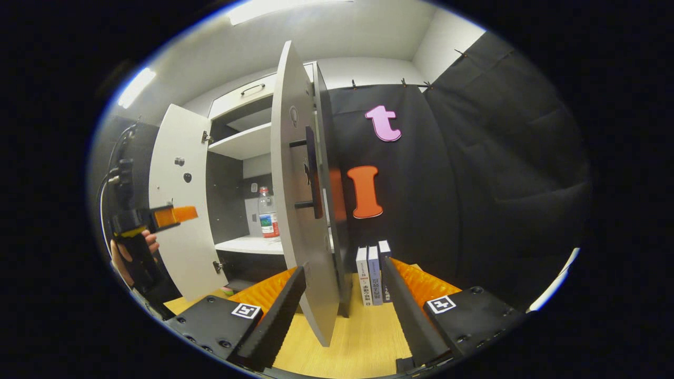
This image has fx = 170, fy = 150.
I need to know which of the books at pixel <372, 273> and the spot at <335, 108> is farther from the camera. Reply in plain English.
The spot at <335, 108> is the more distant one.
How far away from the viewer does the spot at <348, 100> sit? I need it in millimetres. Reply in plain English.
Its depth is about 935mm.
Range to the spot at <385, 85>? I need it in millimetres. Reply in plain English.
That's 922mm.
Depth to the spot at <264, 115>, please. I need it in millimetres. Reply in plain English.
632mm from the camera.
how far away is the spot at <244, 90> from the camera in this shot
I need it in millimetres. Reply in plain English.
It's about 507mm away.
